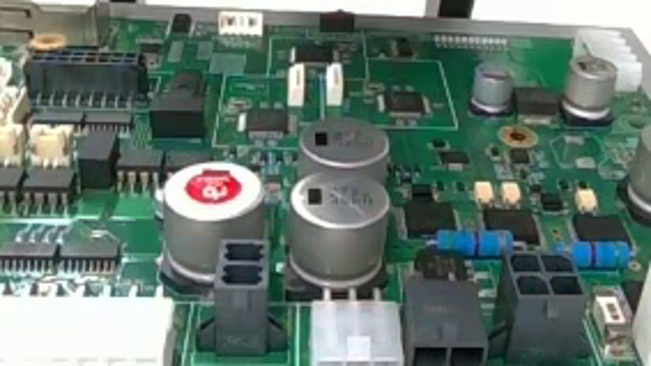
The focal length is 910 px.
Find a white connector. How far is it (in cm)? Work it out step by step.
Location: (348, 346)
Edge pixels: (311, 351), (401, 351)
Span in pixels = 401 - 311 = 90 px
Actual span ~ 1.4 cm
Depth = focal length * actual span / span in pixels = 910 * 1.4 / 90 = 14.2 cm
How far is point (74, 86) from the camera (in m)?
0.22
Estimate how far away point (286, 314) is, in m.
0.16
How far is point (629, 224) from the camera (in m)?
0.20
